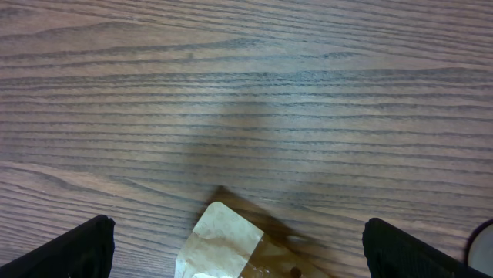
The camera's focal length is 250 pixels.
* **tip-to-packet offset:** Left by 11 mm, then down by 68 mm, then forward by 50 mm
